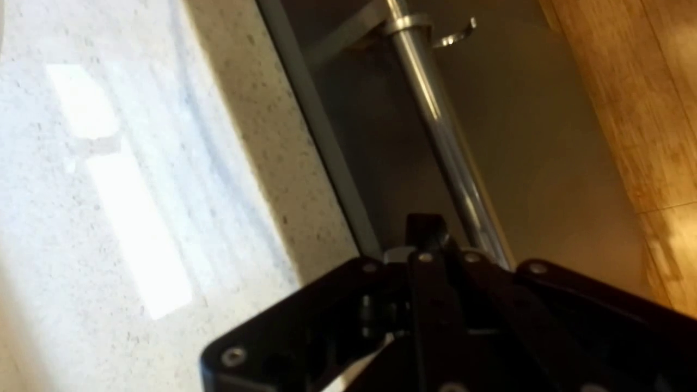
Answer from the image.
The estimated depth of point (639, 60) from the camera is 0.79 m.
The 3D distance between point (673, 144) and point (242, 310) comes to 0.93 m.
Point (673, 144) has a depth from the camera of 0.79 m.
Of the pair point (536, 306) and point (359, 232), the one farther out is point (359, 232).
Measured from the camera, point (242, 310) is 0.17 m away.
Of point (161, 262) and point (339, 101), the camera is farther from point (161, 262).
